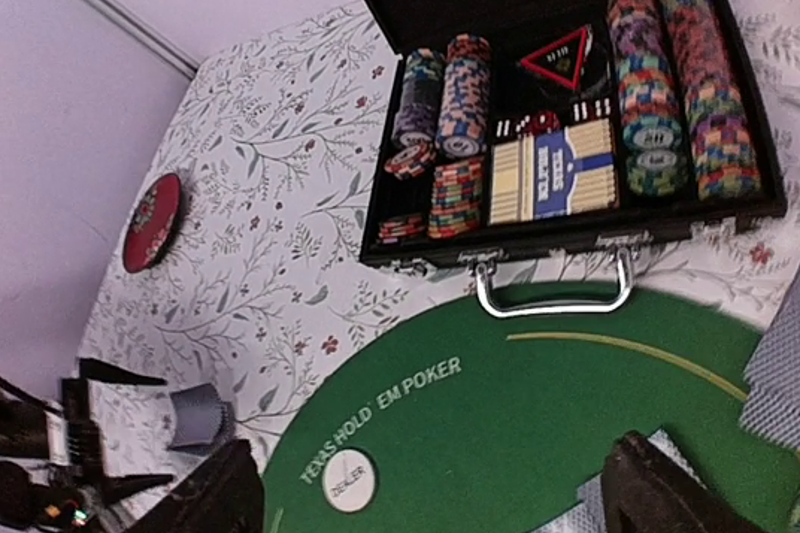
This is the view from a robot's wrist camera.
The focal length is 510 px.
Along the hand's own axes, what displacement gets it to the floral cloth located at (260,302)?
Left 6.4 in, then down 7.9 in, then forward 12.9 in.
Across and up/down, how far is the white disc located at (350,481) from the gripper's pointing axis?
Left 2.2 in, then down 9.2 in.
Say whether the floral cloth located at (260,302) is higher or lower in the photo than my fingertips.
Higher.
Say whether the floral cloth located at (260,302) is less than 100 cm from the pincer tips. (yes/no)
Yes.
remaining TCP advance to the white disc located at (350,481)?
6.0 in.
